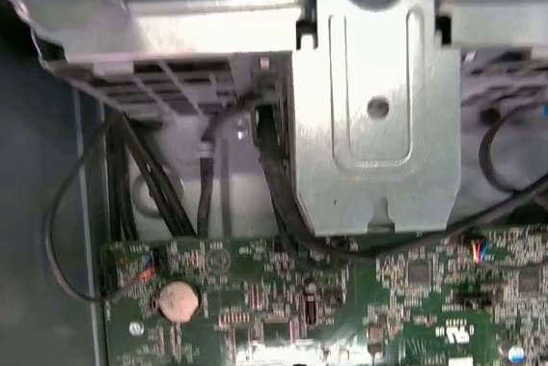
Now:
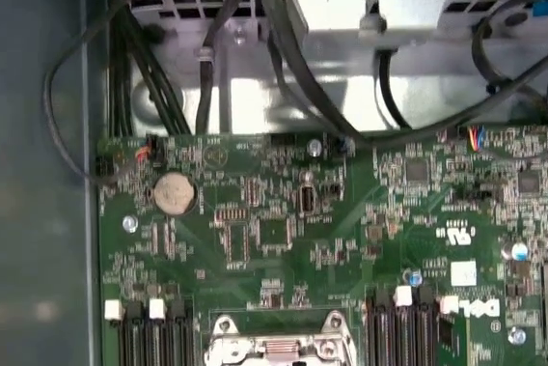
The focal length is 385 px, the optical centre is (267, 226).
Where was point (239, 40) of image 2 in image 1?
[240, 133]
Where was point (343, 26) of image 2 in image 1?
[351, 230]
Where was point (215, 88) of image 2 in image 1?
[216, 180]
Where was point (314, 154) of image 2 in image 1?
[316, 258]
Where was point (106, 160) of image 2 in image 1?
[110, 272]
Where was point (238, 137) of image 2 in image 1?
[241, 241]
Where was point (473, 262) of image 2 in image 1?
[470, 358]
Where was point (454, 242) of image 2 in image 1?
[453, 340]
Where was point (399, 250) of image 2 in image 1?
[399, 349]
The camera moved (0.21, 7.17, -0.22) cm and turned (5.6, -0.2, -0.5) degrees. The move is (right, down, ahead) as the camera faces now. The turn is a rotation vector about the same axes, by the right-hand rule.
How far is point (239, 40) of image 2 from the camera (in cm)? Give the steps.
In image 1: (240, 133)
Lens distortion: small
With the camera's turn undone = (240, 133) rotated by (-5.6, 0.2, 0.5) degrees = (242, 172)
Parallax in y = 172 − 40 = 132 px
Pixels from centre = 172 − 226 = -54 px
Depth = (focal length × move down − pixels from centre × move ahead) / parallax = (385 × 7.17 − (-54) × (-0.22)) / 132 = (2760.45 − 11.88) / 132 = 2748.57 / 132 = 20.8 cm
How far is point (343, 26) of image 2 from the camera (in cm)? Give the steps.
In image 1: (351, 230)
Lens distortion: small
With the camera's turn undone = (351, 230) rotated by (-5.6, 0.2, 0.5) degrees = (353, 269)
Parallax in y = 269 − 26 = 243 px
Pixels from centre = 269 − 226 = 43 px
Depth = (focal length × move down − pixels from centre × move ahead) / parallax = (385 × 7.17 − 43 × (-0.22)) / 243 = (2760.45 − (-9.46)) / 243 = 2769.91 / 243 = 11.4 cm
